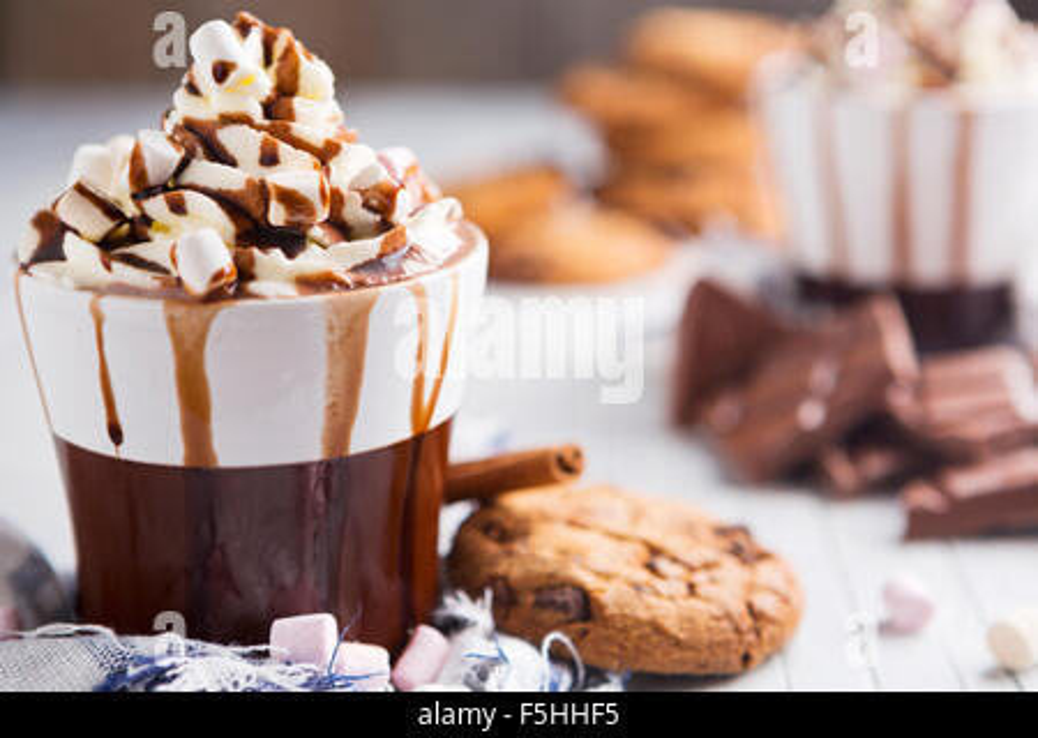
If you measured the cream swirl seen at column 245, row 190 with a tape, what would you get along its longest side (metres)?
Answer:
Around 0.076 m.
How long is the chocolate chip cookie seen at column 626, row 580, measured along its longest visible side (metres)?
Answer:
Around 0.069 m.
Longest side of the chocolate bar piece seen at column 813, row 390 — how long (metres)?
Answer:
Around 0.057 m.
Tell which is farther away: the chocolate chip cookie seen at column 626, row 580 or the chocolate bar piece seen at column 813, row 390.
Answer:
The chocolate bar piece.
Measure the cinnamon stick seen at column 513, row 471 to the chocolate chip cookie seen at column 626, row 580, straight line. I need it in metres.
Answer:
Around 0.034 m.
